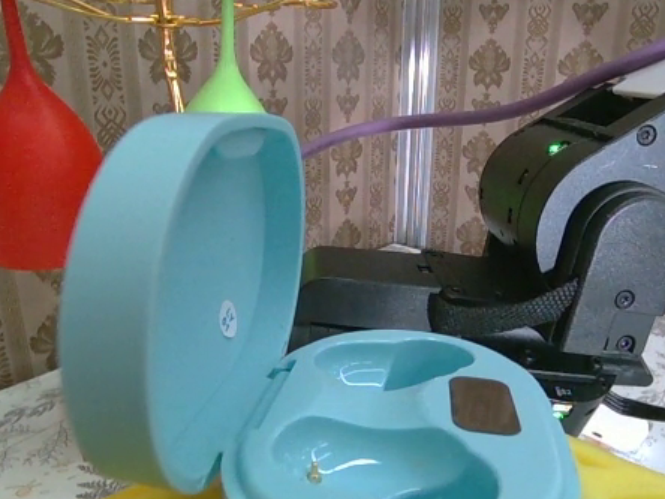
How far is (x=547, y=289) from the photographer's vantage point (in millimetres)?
185

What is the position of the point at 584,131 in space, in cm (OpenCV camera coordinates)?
(8.6, -4.0, 19.0)

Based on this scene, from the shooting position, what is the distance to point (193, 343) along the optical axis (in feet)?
0.251

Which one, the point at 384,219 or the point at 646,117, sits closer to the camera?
the point at 646,117

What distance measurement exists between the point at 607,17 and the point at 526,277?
2.183ft

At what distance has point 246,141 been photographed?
0.247 ft

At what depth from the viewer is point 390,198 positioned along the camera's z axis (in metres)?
0.965

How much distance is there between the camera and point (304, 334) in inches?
7.79

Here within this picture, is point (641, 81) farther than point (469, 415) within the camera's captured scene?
Yes

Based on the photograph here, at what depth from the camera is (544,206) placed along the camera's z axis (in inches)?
6.93

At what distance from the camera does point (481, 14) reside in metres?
0.839

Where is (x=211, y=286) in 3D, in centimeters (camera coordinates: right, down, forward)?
(-1.6, 0.5, 8.2)

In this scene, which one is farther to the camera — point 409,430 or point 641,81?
point 641,81

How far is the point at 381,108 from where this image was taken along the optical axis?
0.899 metres

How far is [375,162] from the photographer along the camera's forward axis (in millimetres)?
914

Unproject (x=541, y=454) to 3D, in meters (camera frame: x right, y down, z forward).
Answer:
(0.023, 0.022, 0.061)

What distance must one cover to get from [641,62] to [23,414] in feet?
1.729

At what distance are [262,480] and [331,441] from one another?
0.046ft

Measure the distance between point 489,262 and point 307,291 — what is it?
83mm

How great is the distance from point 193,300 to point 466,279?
5.91 inches

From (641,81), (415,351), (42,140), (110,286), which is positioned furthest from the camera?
(42,140)

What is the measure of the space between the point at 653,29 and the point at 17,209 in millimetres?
715

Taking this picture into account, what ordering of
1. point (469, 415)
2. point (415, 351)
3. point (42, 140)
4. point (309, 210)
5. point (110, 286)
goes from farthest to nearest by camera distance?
point (309, 210) > point (42, 140) > point (415, 351) > point (469, 415) > point (110, 286)
